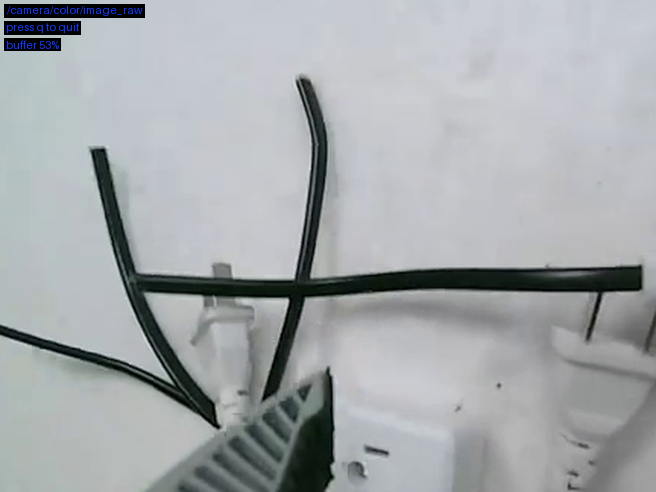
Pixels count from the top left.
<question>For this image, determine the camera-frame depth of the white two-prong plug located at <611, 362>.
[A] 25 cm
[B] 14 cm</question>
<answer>B</answer>
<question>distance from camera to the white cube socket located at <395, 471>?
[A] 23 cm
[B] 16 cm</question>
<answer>B</answer>
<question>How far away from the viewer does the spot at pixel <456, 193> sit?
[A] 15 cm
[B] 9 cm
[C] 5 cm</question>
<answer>A</answer>
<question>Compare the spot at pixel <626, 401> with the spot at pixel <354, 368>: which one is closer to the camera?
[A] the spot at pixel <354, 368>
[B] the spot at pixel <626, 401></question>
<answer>B</answer>
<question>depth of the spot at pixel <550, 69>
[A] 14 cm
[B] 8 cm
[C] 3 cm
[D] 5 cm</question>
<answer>A</answer>
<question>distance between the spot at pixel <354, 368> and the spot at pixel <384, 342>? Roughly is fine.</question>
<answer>1 cm</answer>
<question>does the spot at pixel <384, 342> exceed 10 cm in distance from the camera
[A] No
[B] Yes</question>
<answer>B</answer>
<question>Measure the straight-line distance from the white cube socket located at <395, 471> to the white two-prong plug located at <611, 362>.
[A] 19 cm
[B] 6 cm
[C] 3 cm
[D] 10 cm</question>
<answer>B</answer>
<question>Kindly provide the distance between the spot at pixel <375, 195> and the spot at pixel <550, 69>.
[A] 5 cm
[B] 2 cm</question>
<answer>A</answer>
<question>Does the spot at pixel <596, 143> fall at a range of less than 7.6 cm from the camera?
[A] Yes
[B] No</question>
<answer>B</answer>
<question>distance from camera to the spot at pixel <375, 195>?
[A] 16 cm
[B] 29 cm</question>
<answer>A</answer>
